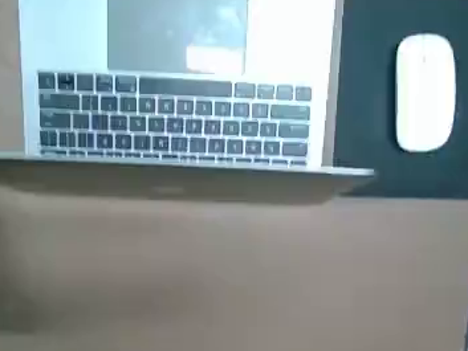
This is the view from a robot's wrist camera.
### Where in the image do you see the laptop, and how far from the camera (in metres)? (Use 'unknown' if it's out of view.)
<175, 72>, 0.510 m

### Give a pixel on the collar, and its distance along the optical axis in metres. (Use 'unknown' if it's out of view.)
unknown

